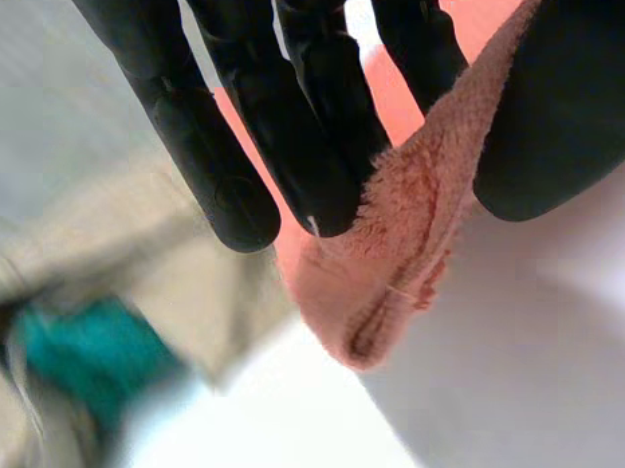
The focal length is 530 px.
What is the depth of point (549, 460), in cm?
16.1
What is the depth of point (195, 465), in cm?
27.8
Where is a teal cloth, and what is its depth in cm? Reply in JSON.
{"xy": [101, 354], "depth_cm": 28.1}
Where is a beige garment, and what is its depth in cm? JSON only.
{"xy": [132, 238], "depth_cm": 32.4}
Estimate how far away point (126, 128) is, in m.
0.629
